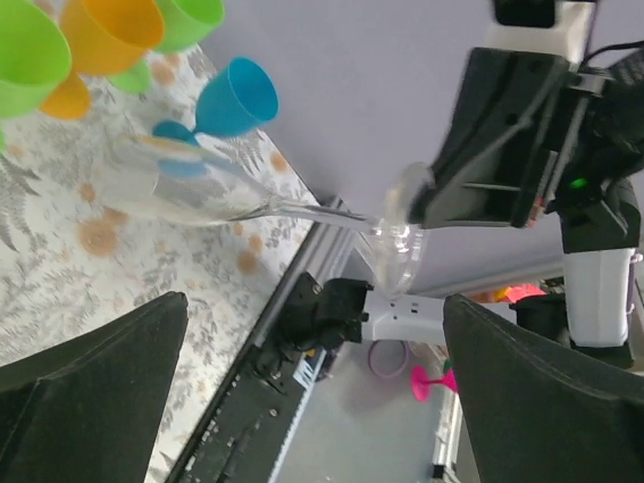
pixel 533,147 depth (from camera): 0.260 metres
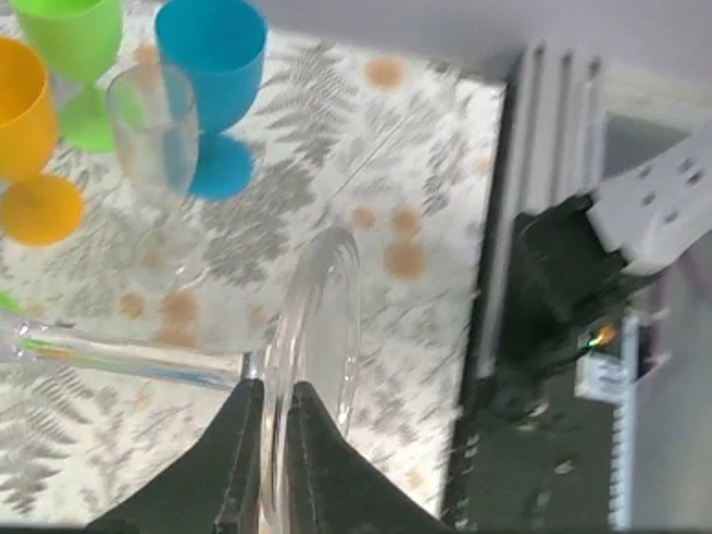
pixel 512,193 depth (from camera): 0.700 metres
